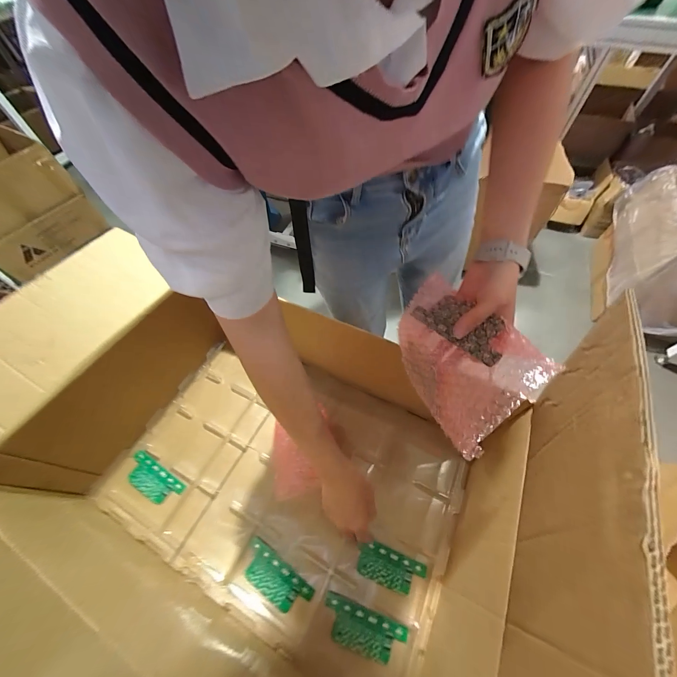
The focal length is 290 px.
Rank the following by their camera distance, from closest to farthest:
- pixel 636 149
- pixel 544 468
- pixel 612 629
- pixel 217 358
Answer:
pixel 612 629 < pixel 544 468 < pixel 217 358 < pixel 636 149

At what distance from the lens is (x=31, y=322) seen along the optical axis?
50.7cm

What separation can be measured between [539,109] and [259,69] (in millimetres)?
318

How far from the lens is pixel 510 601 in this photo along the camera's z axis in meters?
0.31

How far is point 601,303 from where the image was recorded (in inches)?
48.98

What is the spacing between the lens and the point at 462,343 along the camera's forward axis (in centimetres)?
32.7

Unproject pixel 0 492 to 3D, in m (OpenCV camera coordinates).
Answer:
(-0.505, 0.230, 0.426)

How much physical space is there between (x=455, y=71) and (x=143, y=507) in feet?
2.87

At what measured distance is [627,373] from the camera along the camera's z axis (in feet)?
0.71

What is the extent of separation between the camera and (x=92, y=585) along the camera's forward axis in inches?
19.18

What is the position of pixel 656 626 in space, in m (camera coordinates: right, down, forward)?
(0.150, 0.136, 0.134)

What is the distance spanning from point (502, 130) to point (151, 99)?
1.172 ft

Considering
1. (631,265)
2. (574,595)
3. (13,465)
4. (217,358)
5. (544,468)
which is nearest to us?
(574,595)

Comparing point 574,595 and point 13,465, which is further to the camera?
point 13,465

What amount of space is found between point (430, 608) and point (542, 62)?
0.75 meters

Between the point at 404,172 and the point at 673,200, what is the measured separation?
143.4cm

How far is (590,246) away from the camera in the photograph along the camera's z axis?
1552 millimetres

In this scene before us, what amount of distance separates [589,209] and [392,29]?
6.534ft

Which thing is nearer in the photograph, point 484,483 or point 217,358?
point 484,483

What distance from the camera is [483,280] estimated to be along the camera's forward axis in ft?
1.11

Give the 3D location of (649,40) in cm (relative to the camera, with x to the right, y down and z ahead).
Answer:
(146.0, -140.0, 134.1)

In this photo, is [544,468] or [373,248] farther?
[373,248]

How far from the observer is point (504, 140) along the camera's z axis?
332 millimetres
